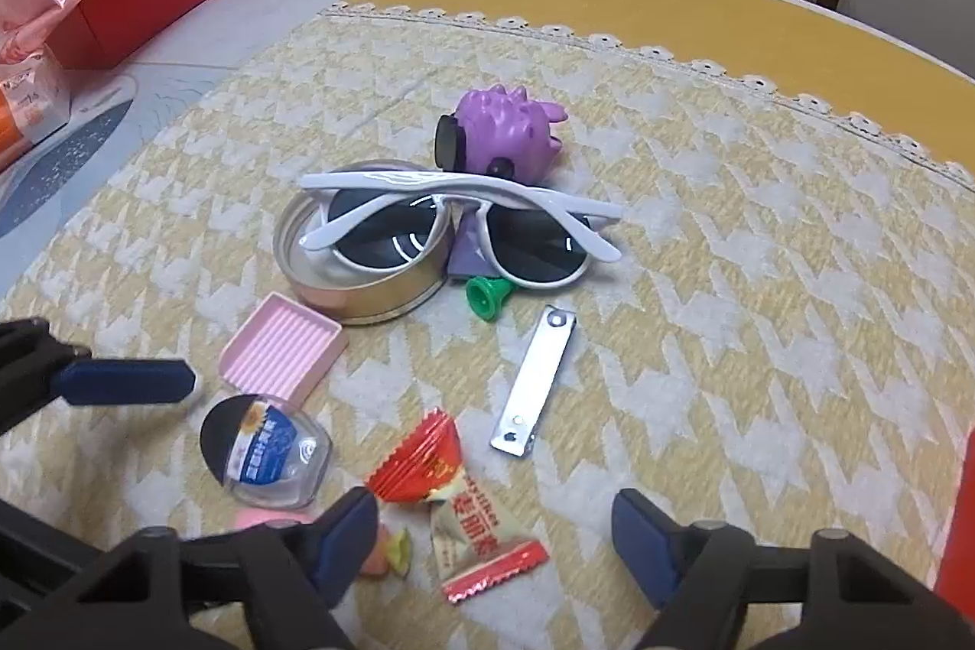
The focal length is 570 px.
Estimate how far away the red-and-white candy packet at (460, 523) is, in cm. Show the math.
Physical size ≈ 5.4 cm
Endpoints: (402, 442), (502, 581)
Size in the image = sqrt((502 - 402)^2 + (581 - 442)^2) = 171 px
Distance from the camera = focal length * physical size / size in the image = 570 * 5.4 / 171 = 18.0 cm
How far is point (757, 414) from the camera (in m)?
0.19
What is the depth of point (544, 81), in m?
0.31
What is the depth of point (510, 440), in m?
0.19
